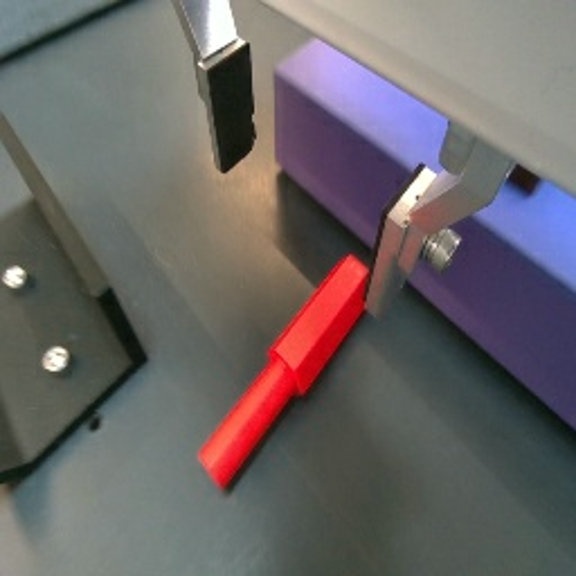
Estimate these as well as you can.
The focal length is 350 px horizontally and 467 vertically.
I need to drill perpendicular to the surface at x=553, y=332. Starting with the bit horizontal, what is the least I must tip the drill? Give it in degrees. About 0°
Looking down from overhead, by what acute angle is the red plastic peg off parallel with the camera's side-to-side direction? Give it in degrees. About 48°
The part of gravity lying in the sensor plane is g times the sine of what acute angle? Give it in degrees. About 35°
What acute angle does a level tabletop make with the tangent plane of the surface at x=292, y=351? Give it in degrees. About 2°
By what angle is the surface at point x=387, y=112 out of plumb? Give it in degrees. About 90°
